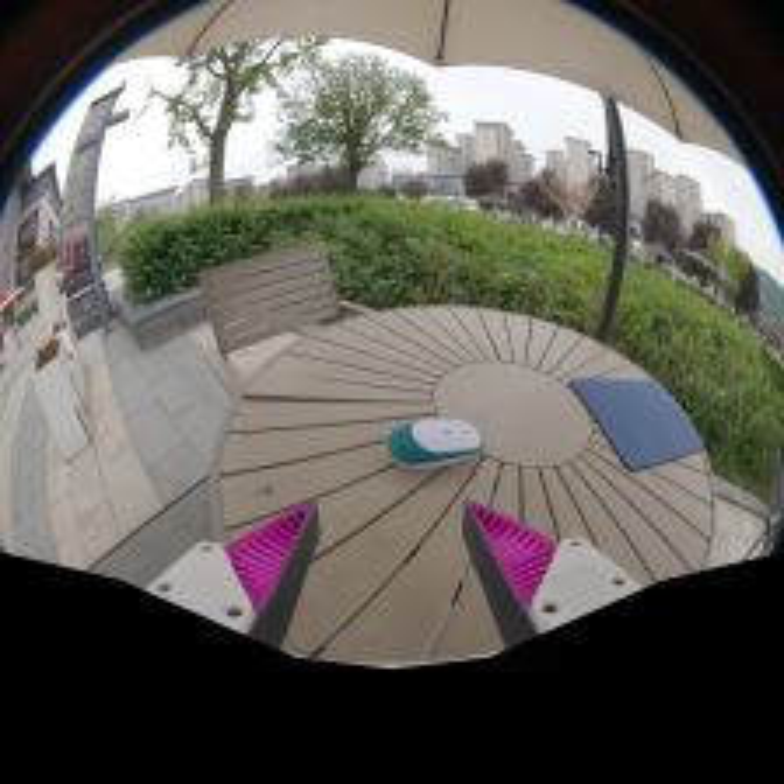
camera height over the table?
9.4 inches
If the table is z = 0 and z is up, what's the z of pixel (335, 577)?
0.0 inches
